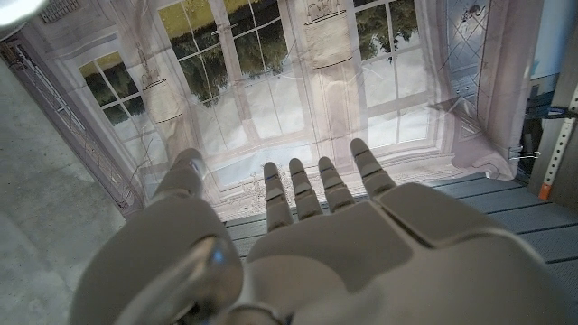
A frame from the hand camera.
The actual distance between the spot at (50,171) and the spot at (48,292) is close to 40.5cm.
The camera sees the spot at (50,171) at a depth of 65.2cm.
The image puts the spot at (48,301) at a depth of 70.8cm.
The range from the camera to the spot at (48,292) is 70.8cm.
